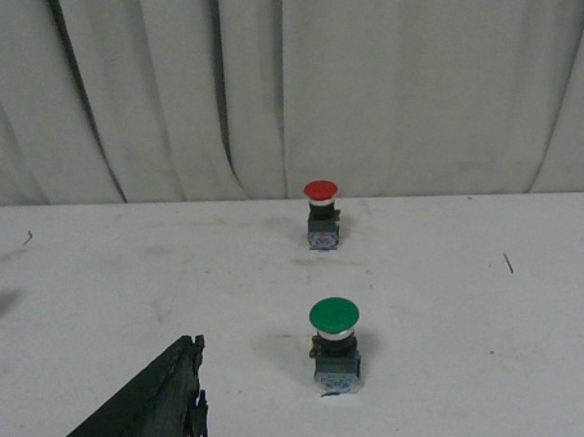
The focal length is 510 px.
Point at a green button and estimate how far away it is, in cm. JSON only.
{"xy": [335, 314], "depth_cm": 38.6}
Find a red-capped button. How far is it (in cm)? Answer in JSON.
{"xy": [317, 191], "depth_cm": 56.6}
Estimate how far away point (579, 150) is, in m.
0.65
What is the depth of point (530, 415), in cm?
39.2
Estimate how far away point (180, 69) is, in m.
0.58
